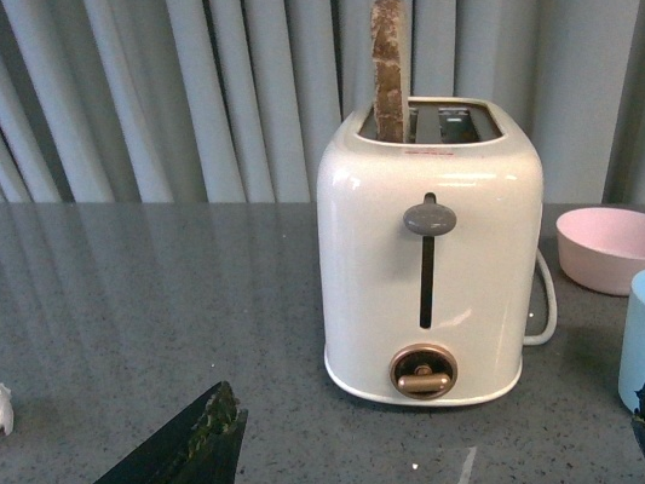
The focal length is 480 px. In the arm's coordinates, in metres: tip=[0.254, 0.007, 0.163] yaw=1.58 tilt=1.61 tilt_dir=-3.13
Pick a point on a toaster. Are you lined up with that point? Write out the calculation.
Toaster: at (428, 266)
Spot straight below the gripper: below the picture
Offset right in the picture ≈ 0.014 m
Offset up in the picture ≈ 0.142 m
Picture right, in the arm's axes = (cos(yaw), sin(yaw)) = (cos(1.58), sin(1.58)) = (-0.009, 1.000)
Picture up, in the arm's axes = (-sin(yaw), cos(yaw)) = (-1.000, -0.009)
Move = offset right × picture right + offset up × picture up = 0.014 × (-0.009, 1.000) + 0.142 × (-1.000, -0.009) = (-0.142, 0.013) m
Goal = tip + move = (0.254, 0.007) + (-0.142, 0.013) = (0.112, 0.020) m
Distance to move = √((-0.142)² + 0.013²) = 0.143 m
Lined up (within 0.02 m)? 0.143 ≥ 0.02, so no
